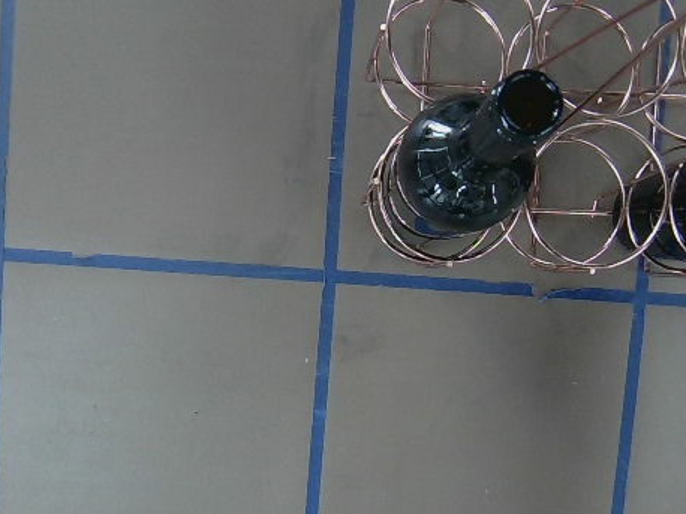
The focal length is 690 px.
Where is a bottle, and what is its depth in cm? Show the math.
Pixel: (468, 150)
Edges: (463, 95), (507, 214)
Size in the image = √((507 − 463)² + (214 − 95)²) = 127 px
Actual size ≈ 6.4 cm
Depth = focal length × actual size ÷ size in the image = 690 × 6.4 ÷ 127 = 34.8 cm
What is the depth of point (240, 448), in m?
0.526
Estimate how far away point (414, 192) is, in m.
0.359
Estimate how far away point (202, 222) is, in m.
0.511
